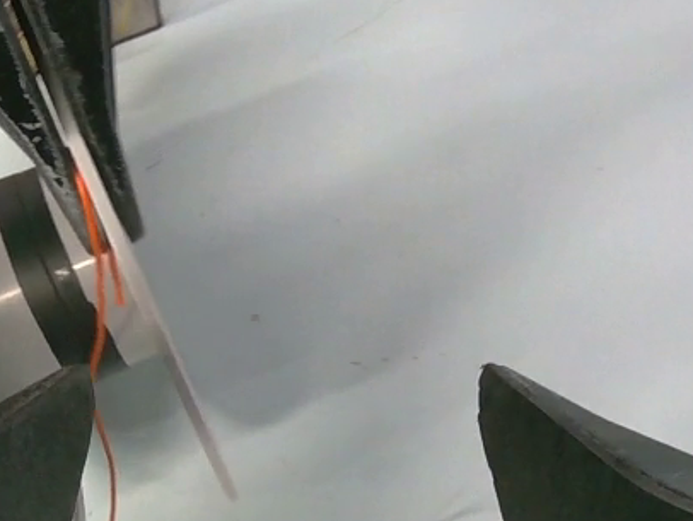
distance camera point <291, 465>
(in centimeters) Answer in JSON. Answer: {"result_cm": 32.1}
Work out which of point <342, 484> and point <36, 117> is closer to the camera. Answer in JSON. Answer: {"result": "point <36, 117>"}
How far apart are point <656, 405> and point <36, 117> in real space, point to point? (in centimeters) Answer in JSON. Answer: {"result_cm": 32.7}
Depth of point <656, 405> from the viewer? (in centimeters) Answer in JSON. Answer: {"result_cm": 35.4}
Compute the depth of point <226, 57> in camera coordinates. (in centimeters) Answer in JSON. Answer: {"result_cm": 40.0}
